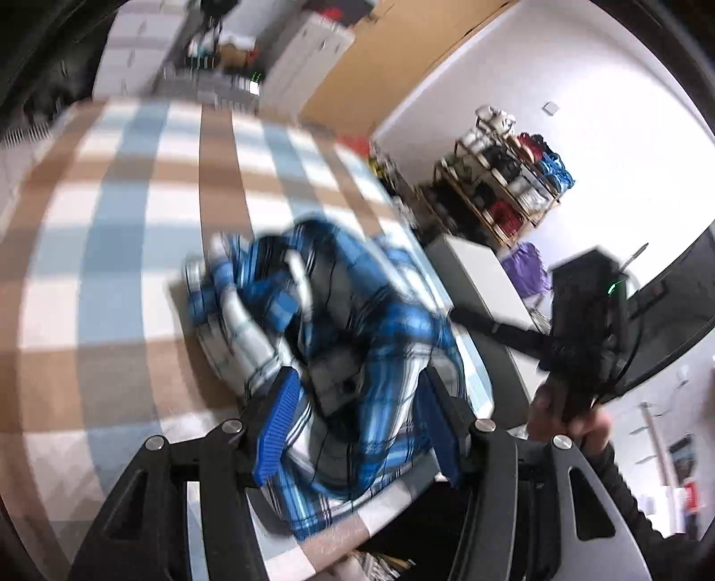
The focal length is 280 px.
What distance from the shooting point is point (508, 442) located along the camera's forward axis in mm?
68

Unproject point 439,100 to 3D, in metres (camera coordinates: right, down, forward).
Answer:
(0.691, -1.715, 1.781)

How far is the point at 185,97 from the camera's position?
0.72m

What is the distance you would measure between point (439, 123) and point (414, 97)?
411 mm

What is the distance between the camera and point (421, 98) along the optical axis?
6.212ft

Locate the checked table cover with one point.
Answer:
(134, 250)

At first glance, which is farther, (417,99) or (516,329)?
(417,99)

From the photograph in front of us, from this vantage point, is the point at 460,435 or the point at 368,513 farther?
the point at 368,513

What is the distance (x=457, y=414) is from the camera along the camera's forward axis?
8.6 centimetres

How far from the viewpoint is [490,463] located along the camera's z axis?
6.1 centimetres

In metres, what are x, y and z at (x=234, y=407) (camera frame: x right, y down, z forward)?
(-0.126, 0.105, 0.250)

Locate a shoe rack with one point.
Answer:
(505, 187)

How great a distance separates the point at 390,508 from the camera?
0.28 m

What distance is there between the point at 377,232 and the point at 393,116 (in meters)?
2.17

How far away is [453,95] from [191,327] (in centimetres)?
245.7

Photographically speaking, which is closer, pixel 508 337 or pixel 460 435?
pixel 460 435

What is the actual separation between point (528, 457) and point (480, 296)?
2.083 feet

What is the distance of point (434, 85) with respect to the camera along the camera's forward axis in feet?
5.86

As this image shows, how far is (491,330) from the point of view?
0.24 meters
